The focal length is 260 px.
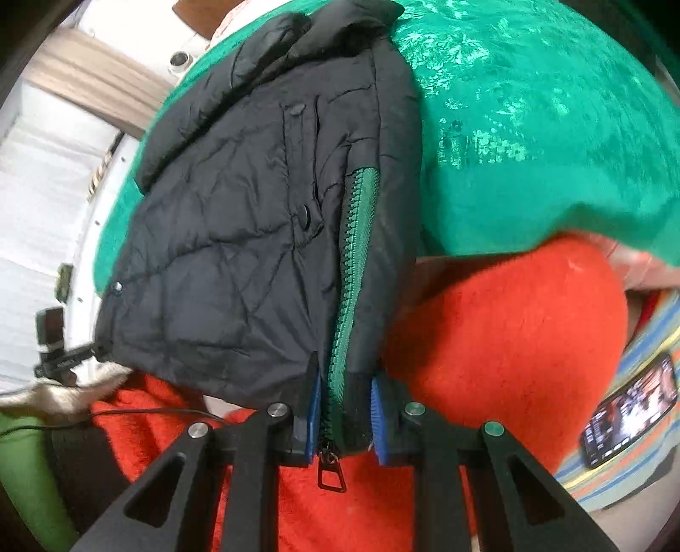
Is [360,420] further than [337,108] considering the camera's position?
No

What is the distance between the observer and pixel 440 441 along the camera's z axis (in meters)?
0.063

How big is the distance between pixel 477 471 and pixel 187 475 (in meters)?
0.085

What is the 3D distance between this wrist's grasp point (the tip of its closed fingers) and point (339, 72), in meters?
0.210

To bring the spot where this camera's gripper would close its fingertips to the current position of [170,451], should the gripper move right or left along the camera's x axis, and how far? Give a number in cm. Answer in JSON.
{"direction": "left", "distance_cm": 5.2}

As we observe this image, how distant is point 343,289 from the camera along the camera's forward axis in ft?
0.357

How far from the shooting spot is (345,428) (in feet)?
0.327

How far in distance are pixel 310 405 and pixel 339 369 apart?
23 mm

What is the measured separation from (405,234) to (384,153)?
1.69 inches

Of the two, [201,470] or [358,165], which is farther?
[358,165]

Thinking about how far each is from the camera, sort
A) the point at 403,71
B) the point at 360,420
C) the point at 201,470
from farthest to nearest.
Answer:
the point at 403,71 > the point at 360,420 > the point at 201,470

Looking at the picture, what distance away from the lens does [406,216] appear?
0.114m

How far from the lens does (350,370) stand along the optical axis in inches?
4.03

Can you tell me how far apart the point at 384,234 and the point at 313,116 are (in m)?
0.112

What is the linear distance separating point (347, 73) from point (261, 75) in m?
0.109

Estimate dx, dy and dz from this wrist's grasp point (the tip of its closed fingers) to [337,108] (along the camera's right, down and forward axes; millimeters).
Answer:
(-6, -157, 12)

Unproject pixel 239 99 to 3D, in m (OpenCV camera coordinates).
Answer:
(-0.106, -0.197, 0.197)

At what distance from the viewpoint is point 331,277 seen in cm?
11.0

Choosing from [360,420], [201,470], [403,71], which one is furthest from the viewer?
[403,71]

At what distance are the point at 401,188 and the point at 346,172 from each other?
0.029m

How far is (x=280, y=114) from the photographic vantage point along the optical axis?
0.168 meters

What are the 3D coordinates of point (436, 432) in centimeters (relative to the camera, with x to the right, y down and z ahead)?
(2.7, 4.2, 6.7)

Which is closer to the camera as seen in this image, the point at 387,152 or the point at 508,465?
the point at 508,465

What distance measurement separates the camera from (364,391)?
10.3 cm

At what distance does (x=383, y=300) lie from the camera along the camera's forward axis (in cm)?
10.5

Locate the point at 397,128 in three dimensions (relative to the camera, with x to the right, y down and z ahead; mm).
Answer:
(29, -89, 121)
